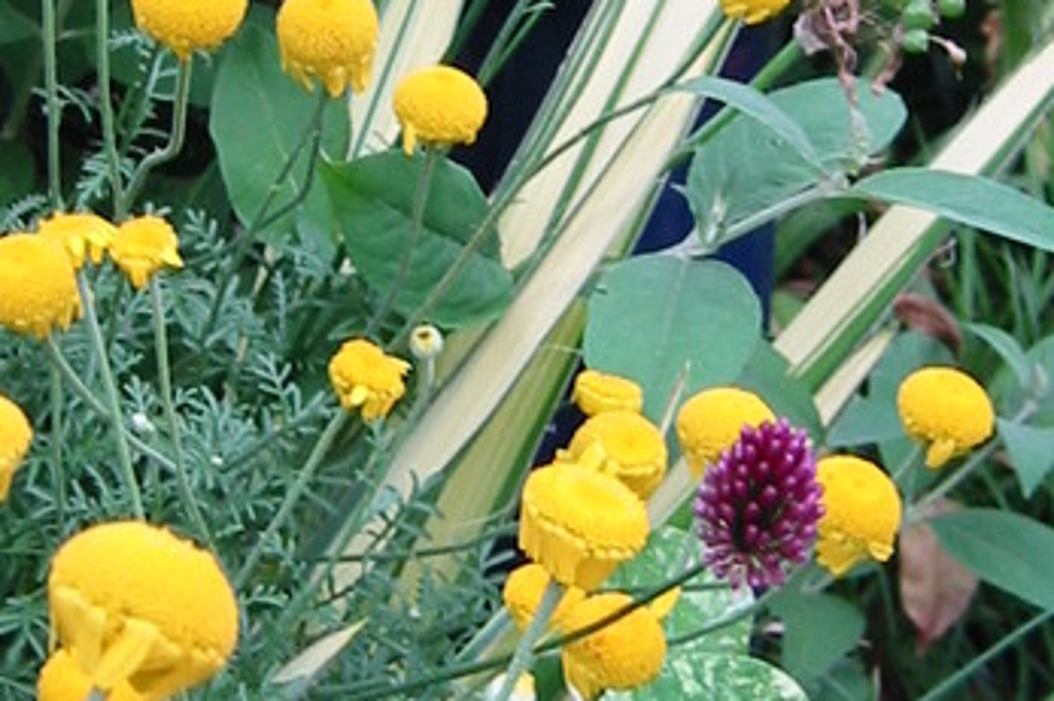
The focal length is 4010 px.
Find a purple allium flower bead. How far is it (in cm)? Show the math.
Position in the image: (760, 508)
Endpoints: (748, 590), (782, 420)
Size in the image = √((782 - 748)² + (590 - 420)²) = 173 px
True size ≈ 3.0 cm
Depth = focal length · true size / size in the image = 4010 · 3.0 / 173 = 69.5 cm
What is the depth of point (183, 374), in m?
0.83
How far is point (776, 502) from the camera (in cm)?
68.2
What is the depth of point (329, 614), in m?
0.78
